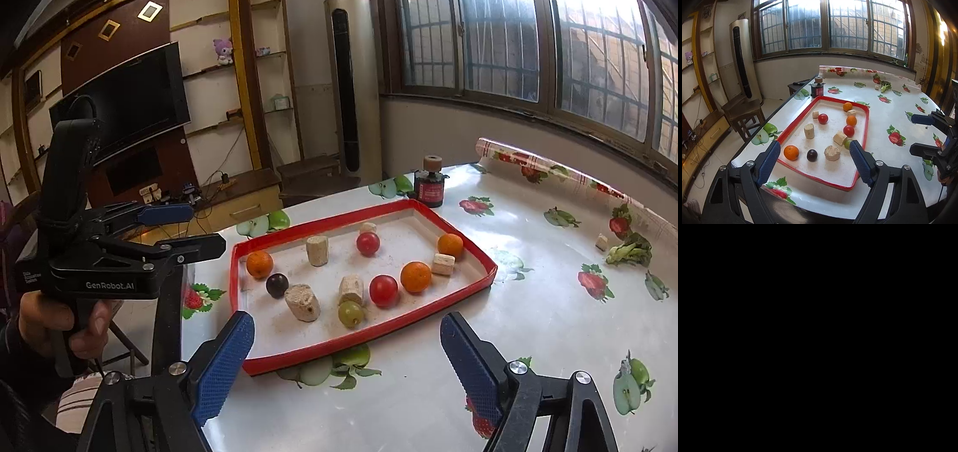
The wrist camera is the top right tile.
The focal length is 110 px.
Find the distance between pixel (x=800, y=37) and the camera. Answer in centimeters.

142.5 cm

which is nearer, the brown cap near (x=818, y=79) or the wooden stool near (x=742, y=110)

The brown cap

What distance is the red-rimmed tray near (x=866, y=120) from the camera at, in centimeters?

30.5 cm

